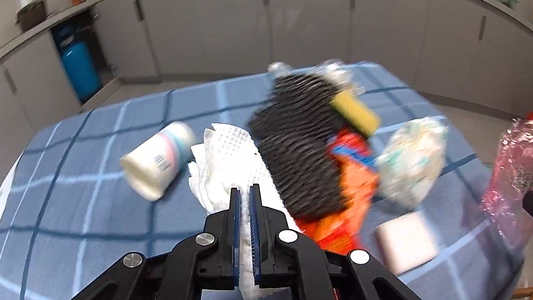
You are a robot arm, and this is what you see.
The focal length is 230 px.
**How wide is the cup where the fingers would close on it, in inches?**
2.2 in

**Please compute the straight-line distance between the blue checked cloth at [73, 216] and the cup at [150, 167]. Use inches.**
6.4 in

